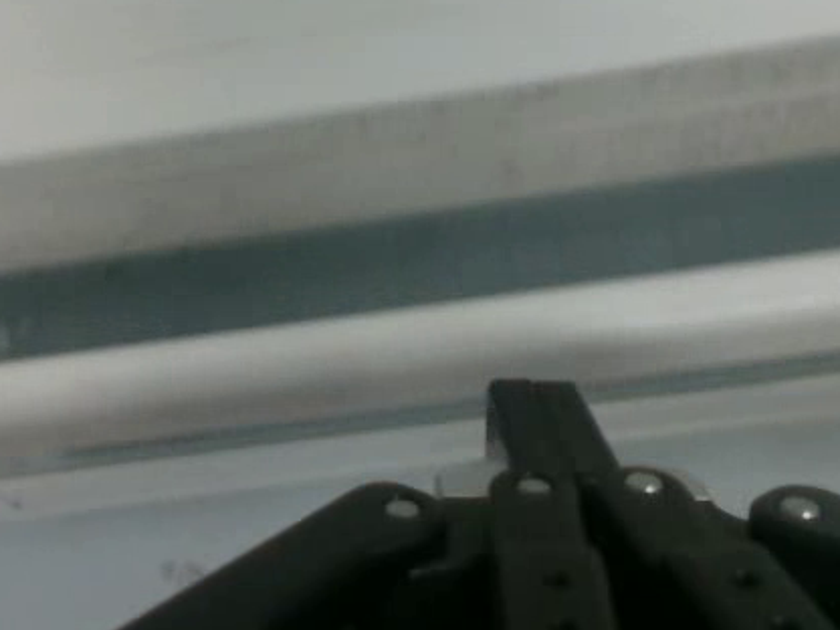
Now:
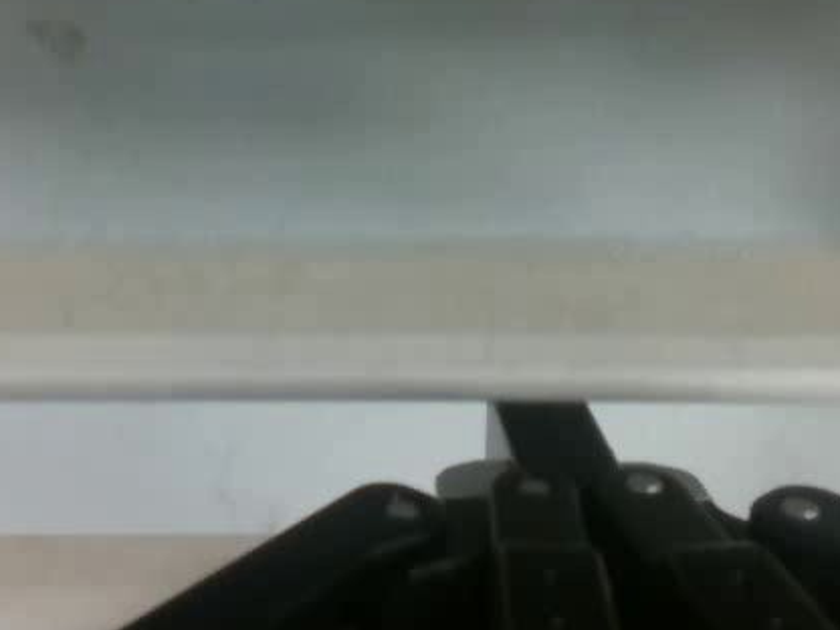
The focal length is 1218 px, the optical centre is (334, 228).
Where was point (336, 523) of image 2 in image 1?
on the gripper
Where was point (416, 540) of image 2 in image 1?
on the gripper
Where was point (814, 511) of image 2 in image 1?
on the gripper
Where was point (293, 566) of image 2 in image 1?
on the gripper
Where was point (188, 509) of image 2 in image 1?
out of view
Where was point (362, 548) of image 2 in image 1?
on the gripper
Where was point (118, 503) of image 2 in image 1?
out of view
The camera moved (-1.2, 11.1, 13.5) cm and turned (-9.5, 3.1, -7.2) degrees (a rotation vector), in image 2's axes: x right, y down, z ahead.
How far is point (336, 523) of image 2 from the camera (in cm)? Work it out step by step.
Same point in image 1: it moves with the camera, so can't triangulate
Estimated depth: about 12.9 cm
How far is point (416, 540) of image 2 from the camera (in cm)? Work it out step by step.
Same point in image 1: it moves with the camera, so can't triangulate
Estimated depth: about 12.6 cm
